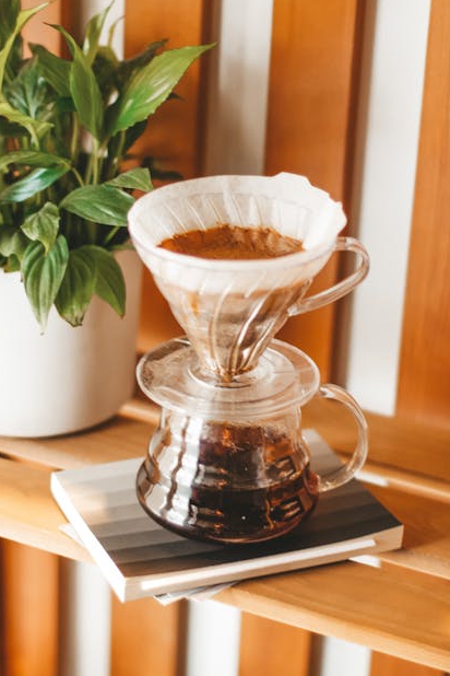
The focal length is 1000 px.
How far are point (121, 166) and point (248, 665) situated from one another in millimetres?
642

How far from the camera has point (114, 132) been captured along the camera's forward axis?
0.93 m

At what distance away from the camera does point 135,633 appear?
1.33 metres

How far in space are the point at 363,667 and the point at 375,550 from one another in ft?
1.44

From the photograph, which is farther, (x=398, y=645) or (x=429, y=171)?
(x=429, y=171)

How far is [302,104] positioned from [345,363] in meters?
0.30

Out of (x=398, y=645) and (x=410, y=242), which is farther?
(x=410, y=242)

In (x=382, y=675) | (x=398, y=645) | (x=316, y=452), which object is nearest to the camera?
(x=398, y=645)

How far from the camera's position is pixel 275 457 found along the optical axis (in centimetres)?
85

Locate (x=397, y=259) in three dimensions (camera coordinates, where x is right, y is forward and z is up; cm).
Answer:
(18, 107, 8)

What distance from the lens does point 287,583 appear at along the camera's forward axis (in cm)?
85

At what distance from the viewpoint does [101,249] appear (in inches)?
36.5

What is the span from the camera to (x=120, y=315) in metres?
0.90

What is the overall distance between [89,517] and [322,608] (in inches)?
8.4

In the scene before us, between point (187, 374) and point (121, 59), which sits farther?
point (121, 59)

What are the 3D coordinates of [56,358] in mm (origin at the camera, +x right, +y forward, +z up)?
(-163, 969, -20)

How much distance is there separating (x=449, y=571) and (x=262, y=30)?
566 millimetres

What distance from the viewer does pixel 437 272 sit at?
104 cm

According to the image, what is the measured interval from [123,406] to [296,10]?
0.45 metres

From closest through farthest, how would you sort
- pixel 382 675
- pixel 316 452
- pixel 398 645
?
1. pixel 398 645
2. pixel 316 452
3. pixel 382 675

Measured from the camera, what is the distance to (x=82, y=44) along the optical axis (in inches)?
43.0

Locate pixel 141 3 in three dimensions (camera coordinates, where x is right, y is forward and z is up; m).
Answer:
(-0.09, 1.05, 0.35)

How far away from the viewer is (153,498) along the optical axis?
88 centimetres
